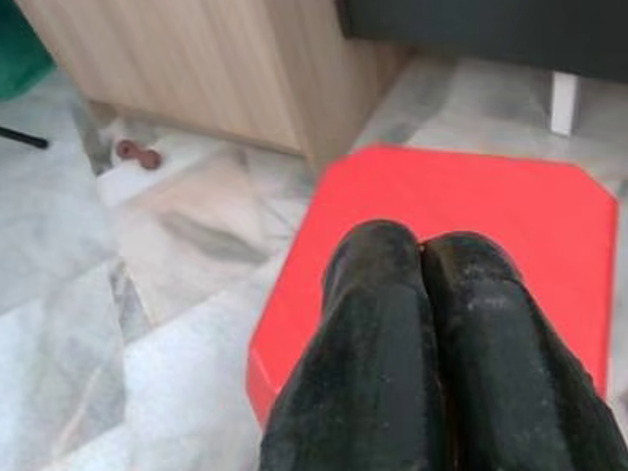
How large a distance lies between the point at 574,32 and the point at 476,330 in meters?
0.925

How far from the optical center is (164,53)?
3.642ft

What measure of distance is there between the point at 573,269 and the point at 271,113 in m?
0.719

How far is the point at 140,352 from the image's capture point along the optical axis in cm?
106.9

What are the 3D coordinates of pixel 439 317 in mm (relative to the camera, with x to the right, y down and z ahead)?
(14, 9, 70)

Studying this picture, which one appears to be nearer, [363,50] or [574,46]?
[574,46]

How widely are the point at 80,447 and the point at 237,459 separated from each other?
250mm

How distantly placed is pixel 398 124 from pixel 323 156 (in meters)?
0.198

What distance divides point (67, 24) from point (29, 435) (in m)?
0.709

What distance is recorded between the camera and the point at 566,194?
52.1 centimetres

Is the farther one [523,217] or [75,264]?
[75,264]

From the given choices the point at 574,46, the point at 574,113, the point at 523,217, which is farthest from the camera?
the point at 574,113

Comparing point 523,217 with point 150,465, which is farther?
point 150,465

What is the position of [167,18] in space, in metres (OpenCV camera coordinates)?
(-0.232, -0.346, 1.029)

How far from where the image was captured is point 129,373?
41.32 inches

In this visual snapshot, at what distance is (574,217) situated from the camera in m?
0.505

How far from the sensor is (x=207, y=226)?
3.950 feet

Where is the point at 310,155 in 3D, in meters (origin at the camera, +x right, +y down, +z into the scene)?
(-0.006, -0.143, 1.131)

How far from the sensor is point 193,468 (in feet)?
3.046

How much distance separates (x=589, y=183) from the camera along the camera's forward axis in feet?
1.715

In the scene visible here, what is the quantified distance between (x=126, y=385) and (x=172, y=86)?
0.531 metres

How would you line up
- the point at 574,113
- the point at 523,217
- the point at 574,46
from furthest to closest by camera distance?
the point at 574,113, the point at 574,46, the point at 523,217

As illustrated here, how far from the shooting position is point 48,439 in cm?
101.5
